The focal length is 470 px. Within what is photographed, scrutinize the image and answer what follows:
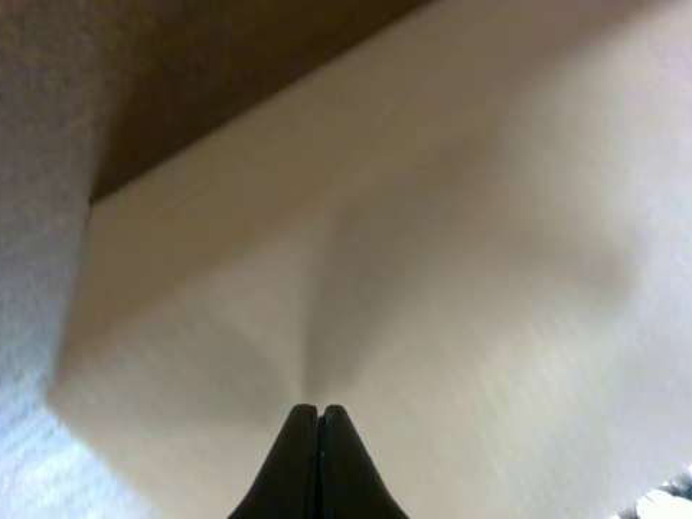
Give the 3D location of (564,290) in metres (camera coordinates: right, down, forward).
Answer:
(0.057, 0.008, 0.124)

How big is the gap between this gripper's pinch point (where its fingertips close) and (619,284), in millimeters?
89

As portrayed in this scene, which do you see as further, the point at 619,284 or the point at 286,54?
the point at 286,54

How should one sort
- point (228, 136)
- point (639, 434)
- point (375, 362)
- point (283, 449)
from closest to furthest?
point (283, 449) → point (375, 362) → point (639, 434) → point (228, 136)

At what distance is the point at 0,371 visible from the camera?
0.602ft

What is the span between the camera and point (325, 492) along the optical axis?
0.06 meters

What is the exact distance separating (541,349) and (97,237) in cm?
14.5

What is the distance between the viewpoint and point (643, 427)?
5.41 inches

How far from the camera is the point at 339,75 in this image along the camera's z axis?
0.554 feet

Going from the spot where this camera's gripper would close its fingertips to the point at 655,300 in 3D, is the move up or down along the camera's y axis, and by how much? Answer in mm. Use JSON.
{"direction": "up", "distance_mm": 23}

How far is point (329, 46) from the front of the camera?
0.572 feet

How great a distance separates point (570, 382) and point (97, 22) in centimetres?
17.8

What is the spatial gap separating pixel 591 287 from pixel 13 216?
0.614 ft

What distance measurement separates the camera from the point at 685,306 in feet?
0.44

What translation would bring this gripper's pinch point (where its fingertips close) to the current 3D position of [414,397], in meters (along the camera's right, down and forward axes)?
(0.022, 0.001, 0.023)

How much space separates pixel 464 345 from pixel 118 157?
13.3 centimetres

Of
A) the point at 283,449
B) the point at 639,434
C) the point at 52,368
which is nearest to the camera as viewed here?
the point at 283,449

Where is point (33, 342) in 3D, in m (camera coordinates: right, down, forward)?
(-0.127, 0.034, 0.183)

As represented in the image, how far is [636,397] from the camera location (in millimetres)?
136

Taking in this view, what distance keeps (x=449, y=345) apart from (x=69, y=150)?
5.53 inches

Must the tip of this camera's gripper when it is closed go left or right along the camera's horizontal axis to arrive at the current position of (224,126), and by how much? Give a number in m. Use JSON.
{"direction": "left", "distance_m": 0.041}

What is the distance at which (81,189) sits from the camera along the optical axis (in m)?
0.16

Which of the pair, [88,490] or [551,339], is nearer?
[551,339]

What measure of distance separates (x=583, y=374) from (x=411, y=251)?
0.199 feet

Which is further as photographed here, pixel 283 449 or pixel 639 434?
pixel 639 434

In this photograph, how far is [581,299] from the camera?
0.414 feet

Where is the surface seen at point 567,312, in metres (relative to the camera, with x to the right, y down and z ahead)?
(0.058, 0.014, 0.126)
